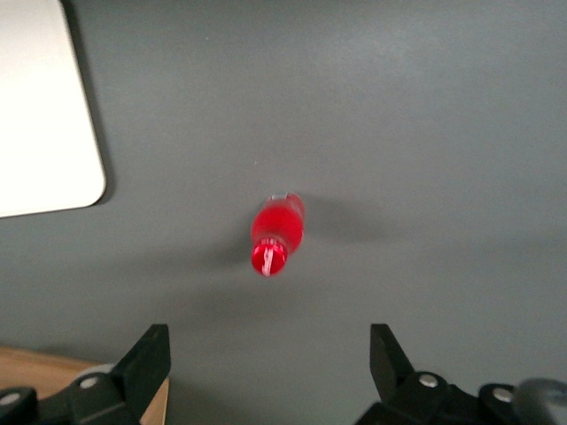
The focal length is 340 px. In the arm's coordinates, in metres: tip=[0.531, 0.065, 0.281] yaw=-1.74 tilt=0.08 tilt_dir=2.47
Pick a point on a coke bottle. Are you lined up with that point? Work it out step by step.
Coke bottle: pixel (277, 231)
Spot straight below the gripper: (280, 253)
Error right in the picture ≈ -0.005 m
Error up in the picture ≈ 0.010 m
Picture right, in the arm's axes = (cos(yaw), sin(yaw)) = (cos(-1.74), sin(-1.74)) = (-0.168, -0.986)
Picture up, in the arm's axes = (-sin(yaw), cos(yaw)) = (0.986, -0.168)
Move = error right × picture right + error up × picture up = -0.005 × (-0.168, -0.986) + 0.010 × (0.986, -0.168) = (0.011, 0.003) m
Goal = tip + move = (0.531, 0.065) + (0.011, 0.003) = (0.542, 0.068) m
Length of the move = √(0.011² + 0.003²) = 0.011 m
Lined up (within 0.02 m)? 0.011 < 0.02, so yes
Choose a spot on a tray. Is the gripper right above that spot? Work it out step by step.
Tray: pixel (44, 115)
Spot straight below the gripper: (280, 253)
Error right in the picture ≈ -0.295 m
Error up in the picture ≈ 0.124 m
Picture right, in the arm's axes = (cos(yaw), sin(yaw)) = (cos(-1.74), sin(-1.74)) = (-0.168, -0.986)
Picture up, in the arm's axes = (-sin(yaw), cos(yaw)) = (0.986, -0.168)
Move = error right × picture right + error up × picture up = -0.295 × (-0.168, -0.986) + 0.124 × (0.986, -0.168) = (0.172, 0.270) m
Goal = tip + move = (0.531, 0.065) + (0.172, 0.270) = (0.703, 0.335) m
Length of the move = √(0.172² + 0.270²) = 0.320 m
Lined up (within 0.02 m)? 0.320 ≥ 0.02, so no
